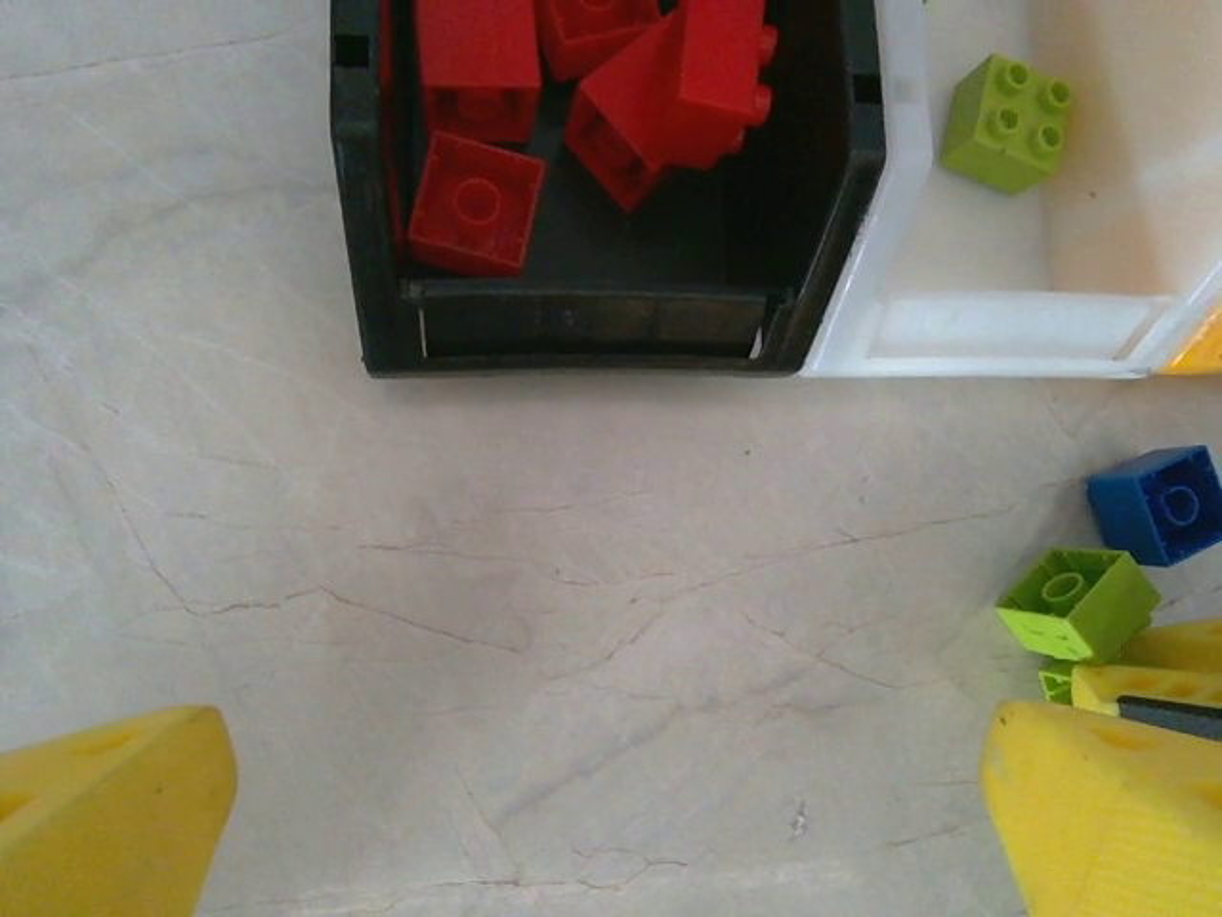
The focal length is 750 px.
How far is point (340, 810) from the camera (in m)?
0.21
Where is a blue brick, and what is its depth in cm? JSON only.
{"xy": [1159, 503], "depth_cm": 24.3}
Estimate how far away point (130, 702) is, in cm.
20.2
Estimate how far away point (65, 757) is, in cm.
7.6
